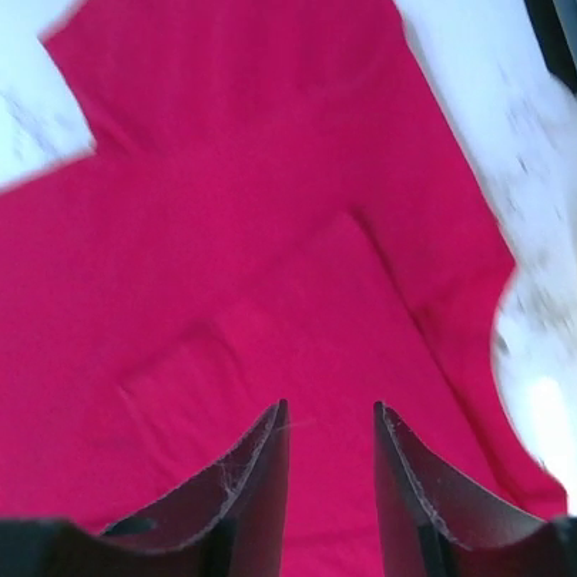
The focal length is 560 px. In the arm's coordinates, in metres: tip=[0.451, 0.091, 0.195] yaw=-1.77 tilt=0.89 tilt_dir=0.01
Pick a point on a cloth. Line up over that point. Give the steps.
Cloth: at (211, 255)
Spot straight below the gripper: (411, 376)
Error right in the image ≈ -0.121 m
Error up in the image ≈ 0.075 m
Image right, in the arm's axes = (cos(yaw), sin(yaw)) = (cos(-1.77), sin(-1.77)) = (-0.198, -0.980)
Image up, in the arm's axes = (-sin(yaw), cos(yaw)) = (0.980, -0.198)
Move = error right * image right + error up * image up = -0.121 * (-0.198, -0.980) + 0.075 * (0.980, -0.198) = (0.097, 0.104) m
New position = tip + move = (0.451, 0.091) + (0.097, 0.104) = (0.548, 0.195) m
Distance to move = sqrt(0.097^2 + 0.104^2) = 0.142 m
Already lined up (within 0.02 m)? 0.142 >= 0.02, so no
